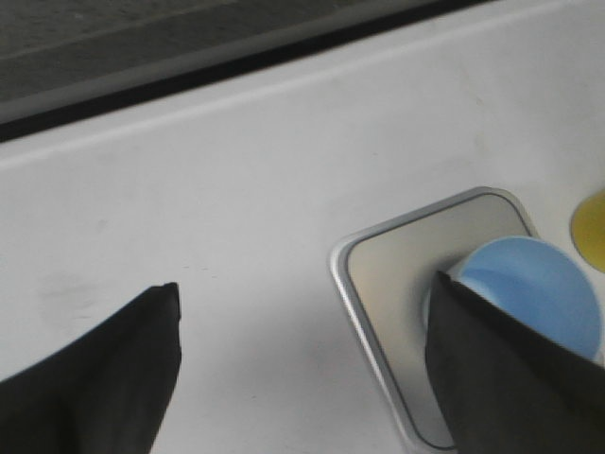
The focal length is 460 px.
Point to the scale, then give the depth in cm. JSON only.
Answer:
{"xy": [415, 256], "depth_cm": 31.5}

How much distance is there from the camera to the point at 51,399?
63 millimetres

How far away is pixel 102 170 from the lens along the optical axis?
35.3 cm

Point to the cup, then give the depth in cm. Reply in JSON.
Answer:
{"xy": [543, 293], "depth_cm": 25.5}

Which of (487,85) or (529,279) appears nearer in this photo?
(529,279)

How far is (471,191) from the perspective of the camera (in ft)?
1.164

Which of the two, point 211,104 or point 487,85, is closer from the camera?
point 211,104

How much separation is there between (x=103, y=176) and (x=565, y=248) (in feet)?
1.177

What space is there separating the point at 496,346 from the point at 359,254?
232 mm

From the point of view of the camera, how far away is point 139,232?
0.344 meters

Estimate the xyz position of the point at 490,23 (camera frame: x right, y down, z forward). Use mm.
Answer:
(168, -164, 420)

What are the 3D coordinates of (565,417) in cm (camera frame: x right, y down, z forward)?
(3.6, 2.9, 6.5)

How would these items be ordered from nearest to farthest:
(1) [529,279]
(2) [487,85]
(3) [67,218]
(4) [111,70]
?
(1) [529,279], (4) [111,70], (3) [67,218], (2) [487,85]

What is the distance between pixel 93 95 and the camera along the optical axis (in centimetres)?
34.4

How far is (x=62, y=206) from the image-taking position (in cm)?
34.4

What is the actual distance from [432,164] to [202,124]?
18.8cm

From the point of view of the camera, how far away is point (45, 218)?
1.118 ft

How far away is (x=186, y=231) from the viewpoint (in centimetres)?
34.7
